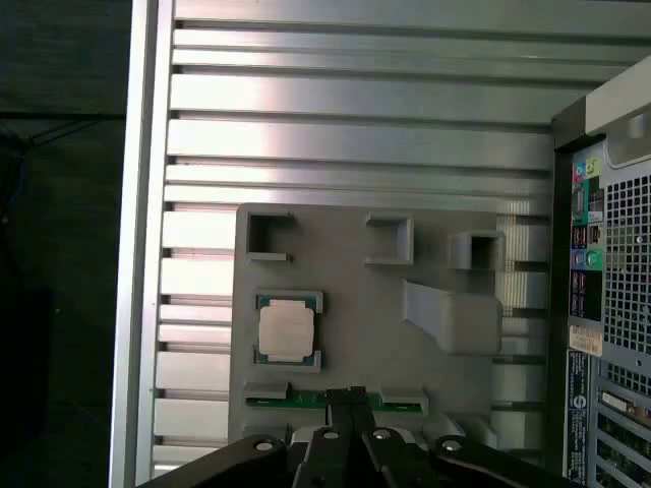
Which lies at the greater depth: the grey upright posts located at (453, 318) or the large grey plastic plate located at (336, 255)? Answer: large grey plastic plate
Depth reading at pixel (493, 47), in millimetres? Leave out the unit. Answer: 348
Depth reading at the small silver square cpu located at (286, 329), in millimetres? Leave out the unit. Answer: 320
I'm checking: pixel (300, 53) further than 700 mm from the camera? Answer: no
